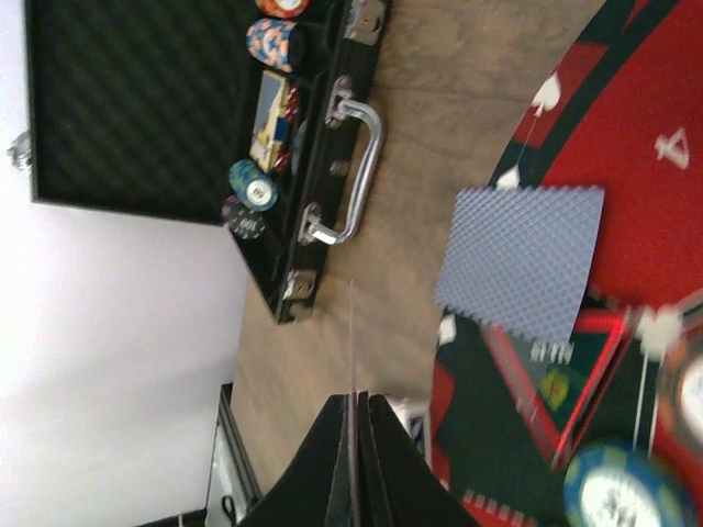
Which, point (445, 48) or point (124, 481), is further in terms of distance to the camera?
point (124, 481)

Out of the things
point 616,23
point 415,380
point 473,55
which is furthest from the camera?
point 415,380

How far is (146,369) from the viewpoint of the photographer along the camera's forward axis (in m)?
0.620

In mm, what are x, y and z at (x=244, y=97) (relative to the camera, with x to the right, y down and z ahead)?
(-114, -180, 463)

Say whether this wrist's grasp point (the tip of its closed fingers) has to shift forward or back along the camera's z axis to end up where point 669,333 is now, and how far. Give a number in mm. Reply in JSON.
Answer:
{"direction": "forward", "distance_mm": 47}

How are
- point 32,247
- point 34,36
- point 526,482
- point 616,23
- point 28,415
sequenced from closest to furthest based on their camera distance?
point 616,23, point 526,482, point 34,36, point 32,247, point 28,415

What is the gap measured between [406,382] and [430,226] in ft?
0.326

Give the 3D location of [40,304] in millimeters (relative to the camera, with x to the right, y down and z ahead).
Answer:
(-378, 50, 518)

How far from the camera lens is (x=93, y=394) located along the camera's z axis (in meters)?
0.600

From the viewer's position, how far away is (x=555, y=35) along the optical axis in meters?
0.184

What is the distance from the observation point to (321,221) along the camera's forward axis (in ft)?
1.112

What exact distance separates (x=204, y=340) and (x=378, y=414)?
61.2cm

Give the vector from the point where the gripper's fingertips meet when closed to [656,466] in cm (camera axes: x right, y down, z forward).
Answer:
(10.1, 3.3, 4.6)

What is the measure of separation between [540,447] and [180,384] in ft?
1.952

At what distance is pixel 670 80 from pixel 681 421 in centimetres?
11.1

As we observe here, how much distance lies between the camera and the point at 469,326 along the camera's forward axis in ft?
0.729

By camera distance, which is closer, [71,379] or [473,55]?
[473,55]

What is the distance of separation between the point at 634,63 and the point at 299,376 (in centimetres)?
35.8

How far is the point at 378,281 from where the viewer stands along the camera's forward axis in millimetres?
302

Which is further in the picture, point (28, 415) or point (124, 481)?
point (124, 481)

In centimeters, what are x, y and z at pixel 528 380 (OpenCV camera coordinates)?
(7.8, 5.1, 18.5)

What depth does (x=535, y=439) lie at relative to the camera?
0.186 meters

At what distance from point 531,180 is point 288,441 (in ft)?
1.195

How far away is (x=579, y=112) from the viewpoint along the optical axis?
0.562ft

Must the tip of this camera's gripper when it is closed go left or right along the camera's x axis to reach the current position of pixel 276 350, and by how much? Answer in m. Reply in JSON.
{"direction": "left", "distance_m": 0.083}

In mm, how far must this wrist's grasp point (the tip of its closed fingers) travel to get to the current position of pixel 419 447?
31

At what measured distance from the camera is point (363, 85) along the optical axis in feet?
1.008
